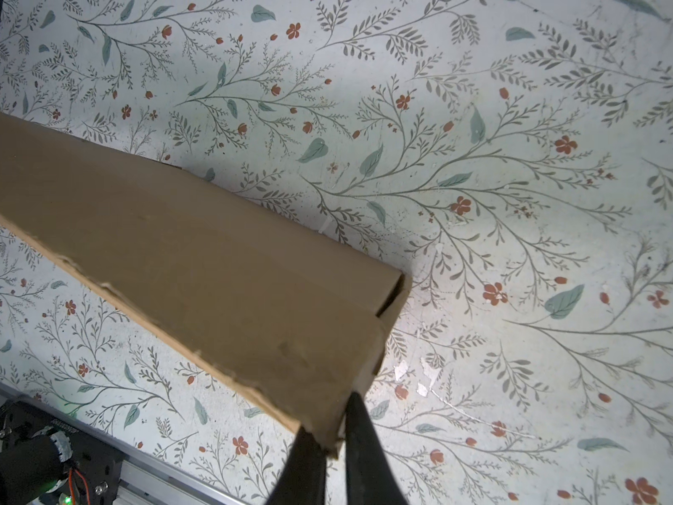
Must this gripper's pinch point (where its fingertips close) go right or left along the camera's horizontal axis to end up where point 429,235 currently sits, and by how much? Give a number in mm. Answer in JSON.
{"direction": "right", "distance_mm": 85}

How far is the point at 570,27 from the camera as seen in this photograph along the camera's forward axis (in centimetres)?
23.0

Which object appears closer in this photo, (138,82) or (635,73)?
(635,73)

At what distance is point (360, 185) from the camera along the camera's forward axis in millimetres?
275

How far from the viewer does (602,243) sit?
22.2cm

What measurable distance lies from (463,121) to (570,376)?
0.216 meters

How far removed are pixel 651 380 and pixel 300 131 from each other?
35.2cm

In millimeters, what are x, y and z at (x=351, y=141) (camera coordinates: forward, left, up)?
(278, -15, 103)

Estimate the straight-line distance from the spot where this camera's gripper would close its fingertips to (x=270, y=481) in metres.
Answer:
0.271

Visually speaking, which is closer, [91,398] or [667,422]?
[667,422]

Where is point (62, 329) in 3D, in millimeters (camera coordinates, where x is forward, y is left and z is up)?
(380, 364, -96)

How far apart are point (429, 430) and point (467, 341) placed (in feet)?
0.269

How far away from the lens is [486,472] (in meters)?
0.242

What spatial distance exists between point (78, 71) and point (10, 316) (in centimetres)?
33.9

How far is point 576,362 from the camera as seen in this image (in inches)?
8.91

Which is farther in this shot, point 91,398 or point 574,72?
point 91,398

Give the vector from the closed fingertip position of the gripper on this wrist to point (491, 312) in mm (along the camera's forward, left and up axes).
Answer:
(148, -133, 1)

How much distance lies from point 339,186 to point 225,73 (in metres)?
0.186

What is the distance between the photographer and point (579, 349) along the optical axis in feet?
0.740

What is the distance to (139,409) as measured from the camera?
1.127 feet

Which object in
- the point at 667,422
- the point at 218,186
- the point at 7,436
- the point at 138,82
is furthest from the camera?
the point at 7,436

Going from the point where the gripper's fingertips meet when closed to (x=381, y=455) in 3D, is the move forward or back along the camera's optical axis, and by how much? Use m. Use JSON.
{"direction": "back", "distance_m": 0.028}

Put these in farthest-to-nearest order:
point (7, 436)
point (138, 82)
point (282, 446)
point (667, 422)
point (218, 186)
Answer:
point (7, 436)
point (138, 82)
point (218, 186)
point (282, 446)
point (667, 422)

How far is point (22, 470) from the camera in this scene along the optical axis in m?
0.322

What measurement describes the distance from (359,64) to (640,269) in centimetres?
28.7

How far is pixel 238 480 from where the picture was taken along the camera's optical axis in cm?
30.6

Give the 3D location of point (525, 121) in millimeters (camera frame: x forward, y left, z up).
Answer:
(238, -160, 104)
